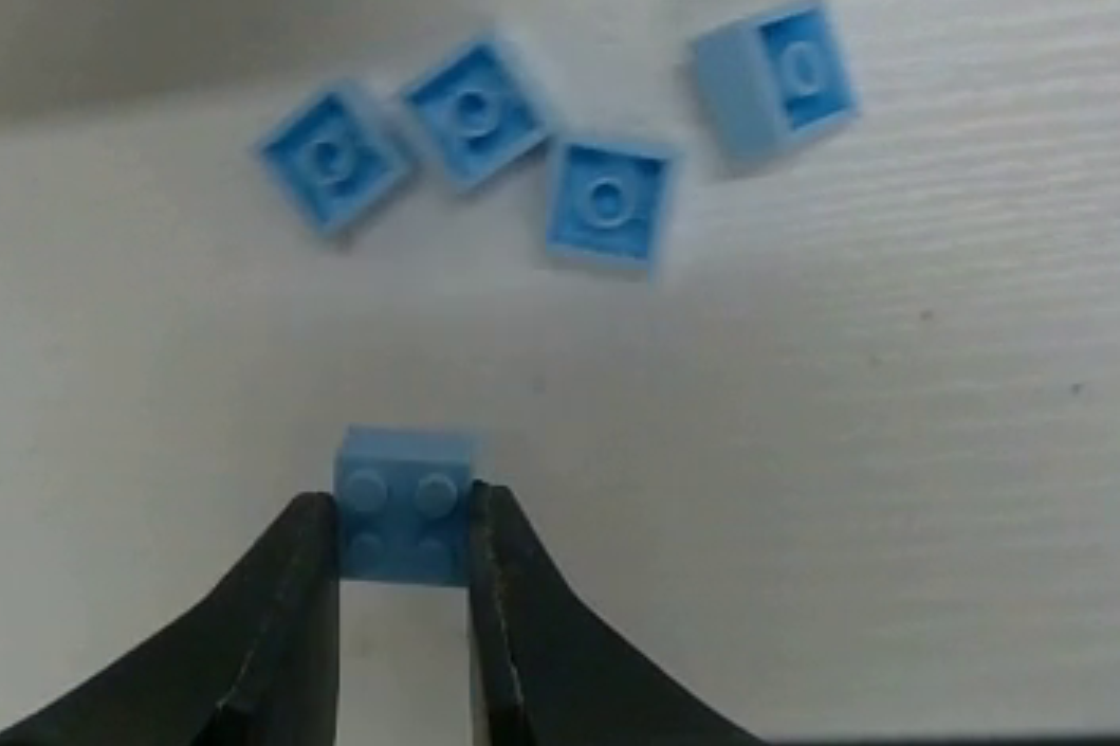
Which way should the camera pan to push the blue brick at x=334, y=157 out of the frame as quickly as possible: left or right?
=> Right.
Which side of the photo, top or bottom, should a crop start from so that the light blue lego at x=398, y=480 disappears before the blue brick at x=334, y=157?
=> Bottom.
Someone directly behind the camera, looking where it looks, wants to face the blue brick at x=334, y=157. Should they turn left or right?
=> Left.
